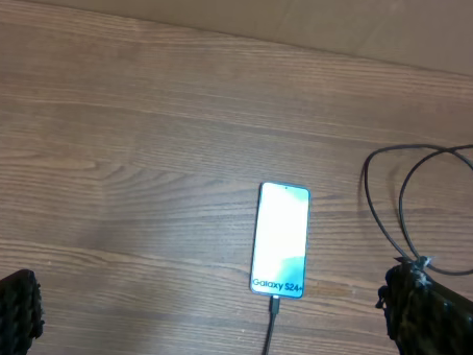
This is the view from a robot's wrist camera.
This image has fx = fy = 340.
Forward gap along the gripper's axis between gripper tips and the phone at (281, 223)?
Looks like 33.6 cm.
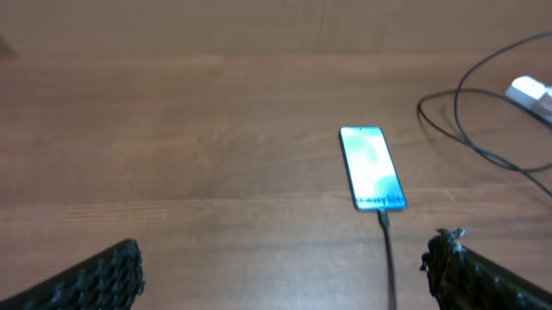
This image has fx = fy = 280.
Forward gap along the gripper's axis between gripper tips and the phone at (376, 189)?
Looks like 28.5 cm.
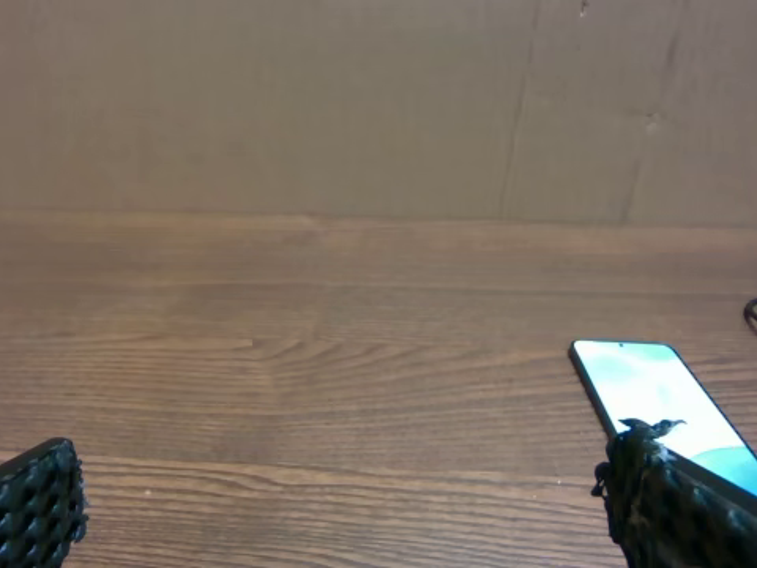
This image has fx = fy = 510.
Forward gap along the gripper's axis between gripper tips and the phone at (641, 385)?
Looks like 21.2 cm.
